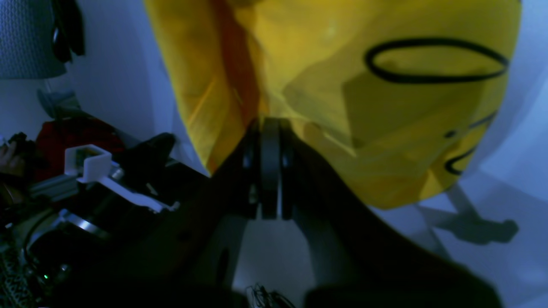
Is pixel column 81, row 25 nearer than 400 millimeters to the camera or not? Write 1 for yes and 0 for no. 0
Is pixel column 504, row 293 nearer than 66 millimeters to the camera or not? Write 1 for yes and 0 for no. 0
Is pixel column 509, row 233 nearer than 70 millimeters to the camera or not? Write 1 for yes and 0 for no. 0
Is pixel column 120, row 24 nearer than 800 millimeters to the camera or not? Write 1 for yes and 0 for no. 1
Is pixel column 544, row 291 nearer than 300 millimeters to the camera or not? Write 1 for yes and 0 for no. 1
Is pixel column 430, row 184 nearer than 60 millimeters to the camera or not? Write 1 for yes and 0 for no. 0
